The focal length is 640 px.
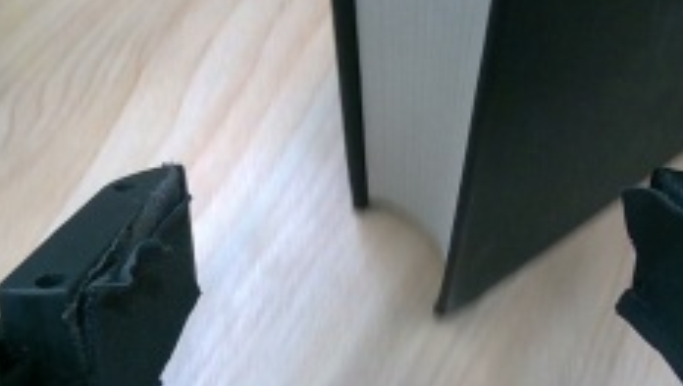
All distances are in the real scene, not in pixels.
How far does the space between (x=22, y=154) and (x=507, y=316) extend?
0.436 feet

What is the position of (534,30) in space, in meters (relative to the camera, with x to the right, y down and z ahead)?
(0.026, -0.021, 0.085)

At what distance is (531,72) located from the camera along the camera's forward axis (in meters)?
0.090

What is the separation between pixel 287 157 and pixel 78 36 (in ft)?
0.286

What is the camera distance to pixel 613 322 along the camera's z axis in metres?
0.130

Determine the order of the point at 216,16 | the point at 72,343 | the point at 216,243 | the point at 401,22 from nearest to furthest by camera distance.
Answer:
1. the point at 72,343
2. the point at 401,22
3. the point at 216,243
4. the point at 216,16

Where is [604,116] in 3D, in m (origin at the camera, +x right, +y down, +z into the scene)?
(0.048, -0.014, 0.114)

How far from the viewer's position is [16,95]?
0.622ft

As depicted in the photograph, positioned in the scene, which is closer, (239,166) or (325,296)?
(325,296)

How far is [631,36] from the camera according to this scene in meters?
0.101

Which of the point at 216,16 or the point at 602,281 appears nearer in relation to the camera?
the point at 602,281

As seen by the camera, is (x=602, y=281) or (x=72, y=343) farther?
(x=602, y=281)

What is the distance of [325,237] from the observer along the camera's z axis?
0.150 m

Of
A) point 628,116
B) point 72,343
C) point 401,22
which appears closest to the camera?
point 72,343

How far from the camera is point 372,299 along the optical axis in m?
0.139

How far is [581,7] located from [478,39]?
0.61 inches

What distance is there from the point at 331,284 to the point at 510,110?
64 millimetres

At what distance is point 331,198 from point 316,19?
0.069 metres

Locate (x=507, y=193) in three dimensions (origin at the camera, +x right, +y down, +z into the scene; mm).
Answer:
(29, 0, 111)

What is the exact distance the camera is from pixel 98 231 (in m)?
0.077

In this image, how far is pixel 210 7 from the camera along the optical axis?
0.208m

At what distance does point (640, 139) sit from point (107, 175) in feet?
0.419

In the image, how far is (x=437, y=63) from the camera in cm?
9.8
